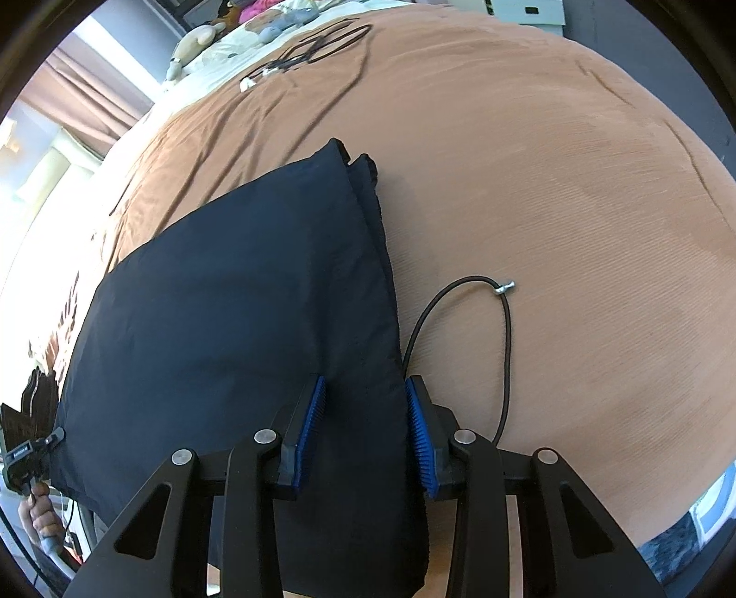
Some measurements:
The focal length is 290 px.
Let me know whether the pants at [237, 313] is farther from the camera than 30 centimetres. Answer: no
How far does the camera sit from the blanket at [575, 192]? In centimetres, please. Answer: 13.3 centimetres
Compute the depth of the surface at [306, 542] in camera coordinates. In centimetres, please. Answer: 8.8 centimetres
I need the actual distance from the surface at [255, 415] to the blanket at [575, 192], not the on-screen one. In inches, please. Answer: 8.2 inches
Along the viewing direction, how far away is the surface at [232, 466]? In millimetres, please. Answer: 59 millimetres
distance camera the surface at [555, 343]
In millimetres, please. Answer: 114 millimetres
